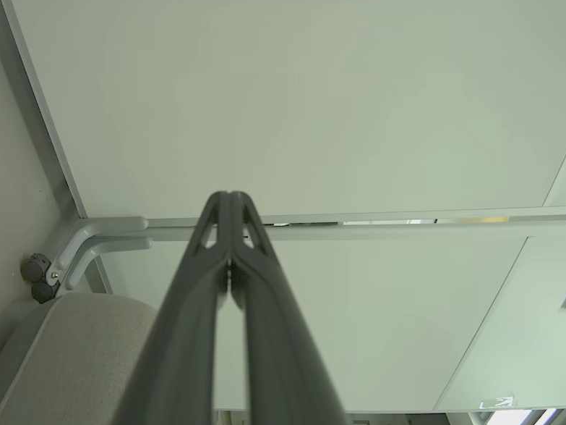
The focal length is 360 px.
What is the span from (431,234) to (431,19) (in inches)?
20.88

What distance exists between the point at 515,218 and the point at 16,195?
1194mm

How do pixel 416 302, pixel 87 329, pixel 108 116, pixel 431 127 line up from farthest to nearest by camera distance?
pixel 416 302 > pixel 431 127 > pixel 108 116 > pixel 87 329

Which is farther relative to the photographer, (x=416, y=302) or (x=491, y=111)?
(x=416, y=302)

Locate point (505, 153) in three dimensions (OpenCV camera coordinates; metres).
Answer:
(0.480, -0.130, 0.844)

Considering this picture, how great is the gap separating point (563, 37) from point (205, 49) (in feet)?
2.151

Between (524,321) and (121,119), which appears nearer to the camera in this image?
(121,119)

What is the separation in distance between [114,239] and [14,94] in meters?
0.424

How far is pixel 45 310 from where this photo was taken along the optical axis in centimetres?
63.8

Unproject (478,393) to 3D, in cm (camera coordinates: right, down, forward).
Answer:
(73.5, 68.3, 151.1)

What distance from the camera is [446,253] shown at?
1.030 meters

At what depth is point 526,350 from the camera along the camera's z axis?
1.346 metres

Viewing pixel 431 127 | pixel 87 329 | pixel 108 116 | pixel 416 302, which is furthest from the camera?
pixel 416 302

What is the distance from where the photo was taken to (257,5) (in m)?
0.602

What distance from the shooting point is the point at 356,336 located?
1.238m

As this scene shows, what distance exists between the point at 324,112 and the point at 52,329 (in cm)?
67.7

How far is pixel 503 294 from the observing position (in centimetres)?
115.0

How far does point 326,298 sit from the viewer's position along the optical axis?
1.112 meters

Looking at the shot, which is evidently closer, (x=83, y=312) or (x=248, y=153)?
(x=83, y=312)

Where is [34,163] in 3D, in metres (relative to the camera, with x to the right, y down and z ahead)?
(-0.580, -0.112, 0.738)

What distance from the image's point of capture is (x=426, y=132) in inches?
31.35

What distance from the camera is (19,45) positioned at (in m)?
0.582

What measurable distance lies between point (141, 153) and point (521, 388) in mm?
1625
